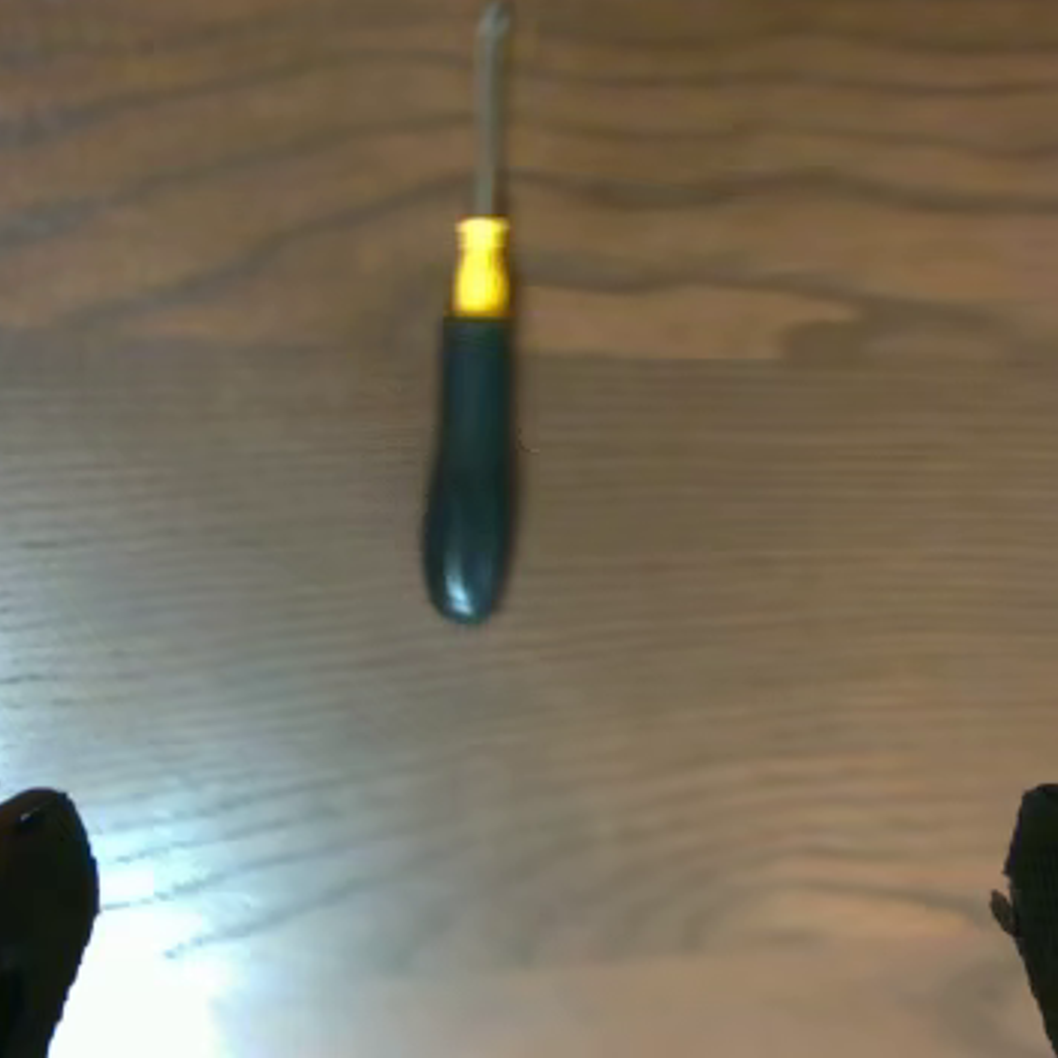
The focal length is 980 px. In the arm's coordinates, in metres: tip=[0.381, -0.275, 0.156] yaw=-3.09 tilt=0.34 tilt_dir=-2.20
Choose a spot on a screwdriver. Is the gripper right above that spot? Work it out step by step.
Screwdriver: pixel (468, 495)
Spot straight below the gripper: (395, 542)
Gap right in the image ≈ 0.017 m
Gap up in the image ≈ 0.014 m
Image right, in the arm's axes = (cos(yaw), sin(yaw)) = (cos(-3.09), sin(-3.09)) = (-0.999, -0.052)
Image up, in the arm's axes = (-sin(yaw), cos(yaw)) = (0.052, -0.999)
Move = gap right · image right + gap up · image up = 0.017 · (-0.999, -0.052) + 0.014 · (0.052, -0.999) = (-0.016, -0.015) m
Target = tip + move = (0.381, -0.275) + (-0.016, -0.015) = (0.365, -0.290) m
Distance to move = √((-0.016)² + (-0.015)²) = 0.022 m
Lined up (within 0.02 m)? 0.022 ≥ 0.02, so no
